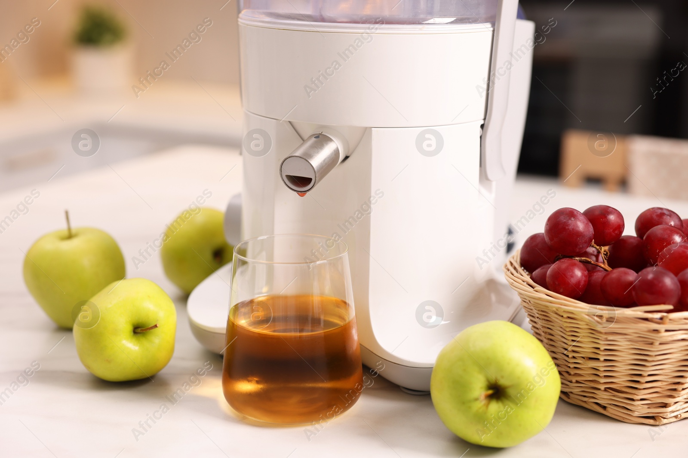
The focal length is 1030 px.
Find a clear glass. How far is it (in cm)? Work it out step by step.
Pixel: (291, 331)
Opposite edges: (291, 235), (292, 423)
Size in the image = √((292 − 291)² + (423 − 235)²) = 188 px
Real size ≈ 10.2 cm
Distance from the camera = focal length × real size / size in the image = 1030 × 10.2 / 188 = 55.9 cm
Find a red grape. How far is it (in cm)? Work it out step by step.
Pixel: (568, 231)
Opposite edges: (550, 215), (586, 248)
Size in the image = √((586 − 550)² + (248 − 215)²) = 49 px
Real size ≈ 2.7 cm
Distance from the camera = focal length × real size / size in the image = 1030 × 2.7 / 49 = 56.8 cm
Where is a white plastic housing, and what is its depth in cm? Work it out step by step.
Pixel: (388, 173)
Opposite edges: (339, 27), (426, 387)
Size in the image = √((426 − 339)² + (387 − 27)²) = 370 px
Real size ≈ 21.7 cm
Distance from the camera = focal length × real size / size in the image = 1030 × 21.7 / 370 = 60.4 cm
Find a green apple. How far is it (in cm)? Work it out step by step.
Pixel: (495, 385)
Opposite edges: (434, 368), (555, 401)
Size in the image = √((555 − 434)² + (401 − 368)²) = 125 px
Real size ≈ 6.5 cm
Distance from the camera = focal length × real size / size in the image = 1030 × 6.5 / 125 = 53.6 cm
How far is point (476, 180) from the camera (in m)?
0.621
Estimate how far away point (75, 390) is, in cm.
60.7
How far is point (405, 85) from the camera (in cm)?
58.3
